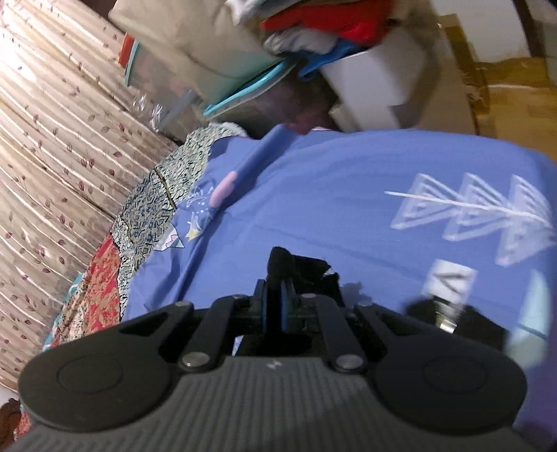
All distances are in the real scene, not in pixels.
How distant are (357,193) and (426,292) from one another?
0.161m

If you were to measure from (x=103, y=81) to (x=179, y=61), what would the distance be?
2.781 feet

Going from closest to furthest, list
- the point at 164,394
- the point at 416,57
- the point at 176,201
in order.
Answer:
the point at 164,394
the point at 416,57
the point at 176,201

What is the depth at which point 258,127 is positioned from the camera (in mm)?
592

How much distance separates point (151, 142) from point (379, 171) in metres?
1.207

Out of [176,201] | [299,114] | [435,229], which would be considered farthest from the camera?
[176,201]

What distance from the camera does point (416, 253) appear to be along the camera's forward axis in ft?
0.731

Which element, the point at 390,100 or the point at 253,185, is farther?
the point at 253,185

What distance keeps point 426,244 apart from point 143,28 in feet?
2.243

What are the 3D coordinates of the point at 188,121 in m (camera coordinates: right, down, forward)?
(-0.317, -0.387, 0.873)

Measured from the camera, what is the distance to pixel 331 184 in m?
0.362

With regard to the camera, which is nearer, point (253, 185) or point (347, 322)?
point (347, 322)

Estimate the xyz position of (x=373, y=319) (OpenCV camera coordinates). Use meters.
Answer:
(0.032, 0.030, 0.075)

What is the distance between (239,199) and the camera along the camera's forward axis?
526mm

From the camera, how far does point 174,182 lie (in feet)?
2.241

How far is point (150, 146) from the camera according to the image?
1.194 metres

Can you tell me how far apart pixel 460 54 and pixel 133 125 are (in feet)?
4.877

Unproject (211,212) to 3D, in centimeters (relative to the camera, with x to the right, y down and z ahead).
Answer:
(-12.7, -2.7, 52.5)

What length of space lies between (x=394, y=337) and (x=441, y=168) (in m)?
0.268

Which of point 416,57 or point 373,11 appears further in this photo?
point 416,57

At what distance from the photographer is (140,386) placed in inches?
1.71

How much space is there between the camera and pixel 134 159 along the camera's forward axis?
3.824ft

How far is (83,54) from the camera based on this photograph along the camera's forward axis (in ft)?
2.724
